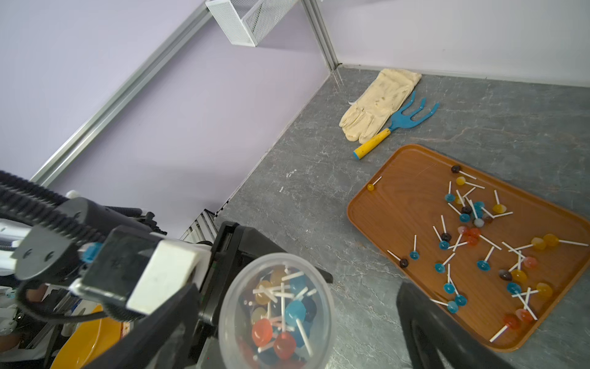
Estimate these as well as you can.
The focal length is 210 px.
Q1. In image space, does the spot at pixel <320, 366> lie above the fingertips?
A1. no

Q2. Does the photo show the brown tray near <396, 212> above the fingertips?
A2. yes

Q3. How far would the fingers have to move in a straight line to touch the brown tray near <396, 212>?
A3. 38.6 centimetres

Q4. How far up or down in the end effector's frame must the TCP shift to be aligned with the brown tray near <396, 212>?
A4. down by 15.6 centimetres

